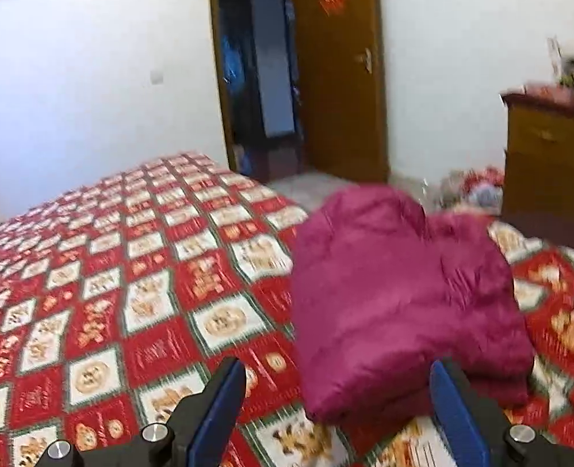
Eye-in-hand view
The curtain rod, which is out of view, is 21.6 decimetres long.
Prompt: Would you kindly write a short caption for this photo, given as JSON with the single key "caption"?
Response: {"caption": "A crumpled magenta cloth on a bed with a red patterned bedspread, seen past a gripper's fingers"}

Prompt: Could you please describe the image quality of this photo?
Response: The picture is fairly bright but somewhat soft, with little fine detail.

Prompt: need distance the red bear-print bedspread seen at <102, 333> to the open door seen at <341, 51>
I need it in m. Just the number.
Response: 2.25

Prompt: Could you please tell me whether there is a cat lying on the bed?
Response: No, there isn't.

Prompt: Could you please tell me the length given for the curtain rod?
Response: The curtain rod's length is given as 21.6 decimetres.

